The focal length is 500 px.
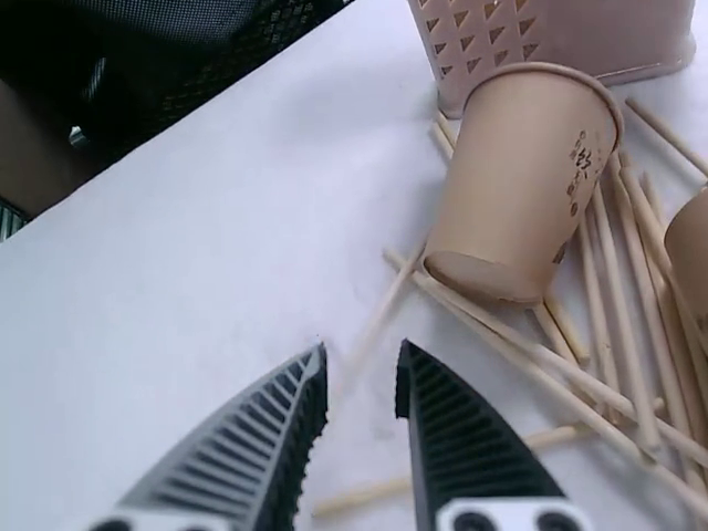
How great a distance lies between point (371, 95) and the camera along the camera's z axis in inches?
12.05

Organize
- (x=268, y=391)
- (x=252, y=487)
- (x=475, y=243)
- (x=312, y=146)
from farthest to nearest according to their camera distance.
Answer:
(x=312, y=146)
(x=475, y=243)
(x=268, y=391)
(x=252, y=487)

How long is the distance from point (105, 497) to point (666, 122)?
1.032 feet

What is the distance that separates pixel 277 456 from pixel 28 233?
0.353m

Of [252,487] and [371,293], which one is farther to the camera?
[371,293]

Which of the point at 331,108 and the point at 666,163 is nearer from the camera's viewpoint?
the point at 666,163

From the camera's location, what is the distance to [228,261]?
28.3 cm

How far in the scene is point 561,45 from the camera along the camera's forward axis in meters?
0.253

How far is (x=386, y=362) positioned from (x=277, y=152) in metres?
0.154

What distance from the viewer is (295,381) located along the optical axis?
120mm

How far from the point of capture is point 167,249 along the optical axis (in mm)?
305

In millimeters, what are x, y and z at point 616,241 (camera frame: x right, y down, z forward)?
(115, -7, 212)

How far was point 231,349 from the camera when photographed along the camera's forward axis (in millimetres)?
254

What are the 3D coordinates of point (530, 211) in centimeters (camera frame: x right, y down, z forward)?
(6.6, -1.7, 17.9)

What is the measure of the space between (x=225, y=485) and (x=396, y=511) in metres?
0.128

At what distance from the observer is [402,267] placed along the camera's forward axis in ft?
0.796

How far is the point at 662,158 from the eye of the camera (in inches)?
8.81

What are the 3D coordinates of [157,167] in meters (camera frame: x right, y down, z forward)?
(-0.128, -0.063, 0.348)

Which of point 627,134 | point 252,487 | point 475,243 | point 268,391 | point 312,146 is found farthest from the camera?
point 312,146

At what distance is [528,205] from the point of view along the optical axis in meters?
0.179

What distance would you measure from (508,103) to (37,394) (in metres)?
0.286

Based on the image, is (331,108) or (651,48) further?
(331,108)

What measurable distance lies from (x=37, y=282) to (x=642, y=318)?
347 mm
